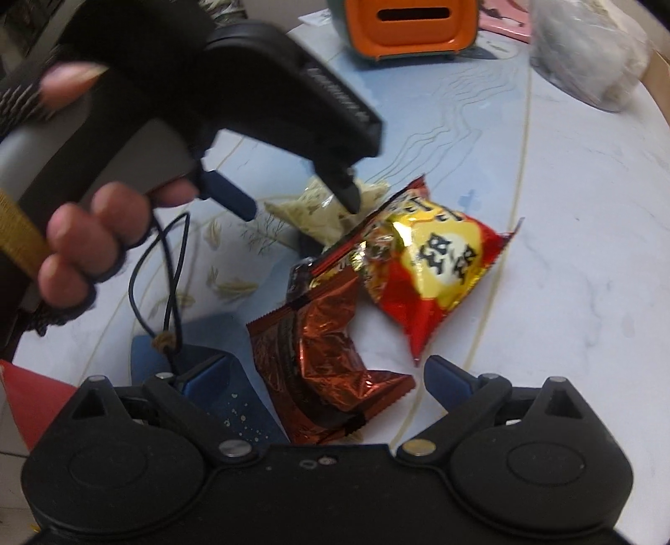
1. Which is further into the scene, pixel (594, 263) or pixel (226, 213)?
pixel (226, 213)
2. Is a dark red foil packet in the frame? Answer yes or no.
yes
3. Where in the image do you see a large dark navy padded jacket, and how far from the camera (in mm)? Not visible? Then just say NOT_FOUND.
NOT_FOUND
